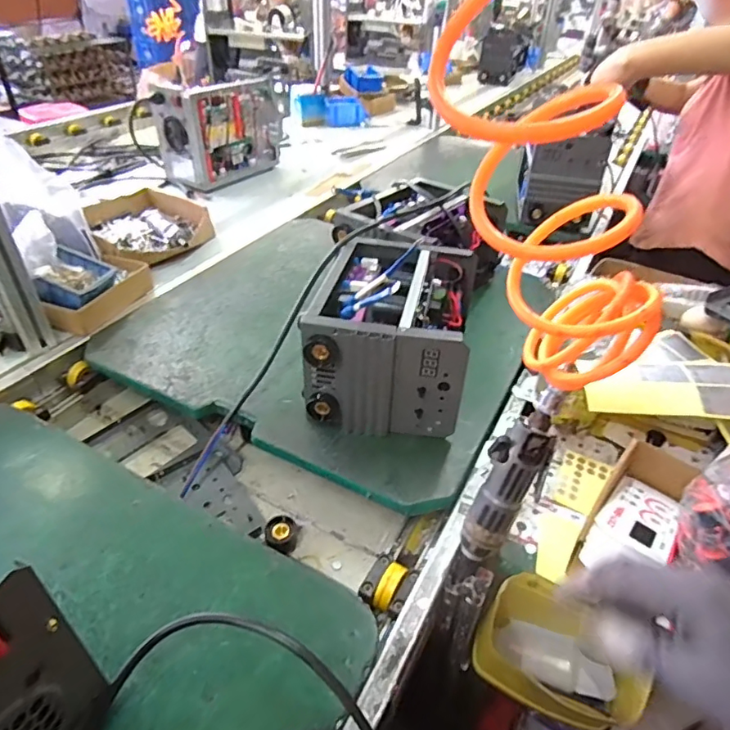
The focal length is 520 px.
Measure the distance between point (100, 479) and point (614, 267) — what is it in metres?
0.90

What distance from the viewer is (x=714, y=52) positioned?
1.01 meters

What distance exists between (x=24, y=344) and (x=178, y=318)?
0.705ft

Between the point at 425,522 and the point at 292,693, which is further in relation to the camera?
the point at 425,522

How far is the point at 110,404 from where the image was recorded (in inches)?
31.02

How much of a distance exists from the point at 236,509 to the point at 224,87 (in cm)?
102.8

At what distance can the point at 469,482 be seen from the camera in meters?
0.59

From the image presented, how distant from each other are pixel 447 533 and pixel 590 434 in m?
0.25

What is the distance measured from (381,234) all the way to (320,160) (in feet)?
2.63

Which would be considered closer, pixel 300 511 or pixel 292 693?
pixel 292 693

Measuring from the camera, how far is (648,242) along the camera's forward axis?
130.7 cm

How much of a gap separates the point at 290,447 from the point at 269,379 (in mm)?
136

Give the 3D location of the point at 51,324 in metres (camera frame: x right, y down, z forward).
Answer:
(-0.461, -0.060, 0.766)

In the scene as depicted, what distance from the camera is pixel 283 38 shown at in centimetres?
204.2

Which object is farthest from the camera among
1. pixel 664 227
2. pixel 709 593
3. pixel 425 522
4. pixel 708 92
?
pixel 664 227

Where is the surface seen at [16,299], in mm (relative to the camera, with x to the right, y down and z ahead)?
(-476, -89, 712)

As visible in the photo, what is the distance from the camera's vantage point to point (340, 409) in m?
0.64

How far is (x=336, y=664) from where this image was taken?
436 millimetres

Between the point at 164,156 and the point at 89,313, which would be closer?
the point at 89,313

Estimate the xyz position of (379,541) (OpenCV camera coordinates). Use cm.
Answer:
(1.7, 21.2, 62.6)

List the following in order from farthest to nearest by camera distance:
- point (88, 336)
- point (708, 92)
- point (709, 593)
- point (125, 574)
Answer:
point (708, 92) > point (88, 336) > point (125, 574) > point (709, 593)

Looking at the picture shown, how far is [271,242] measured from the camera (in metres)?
1.07

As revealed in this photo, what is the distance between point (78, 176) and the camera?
4.810ft
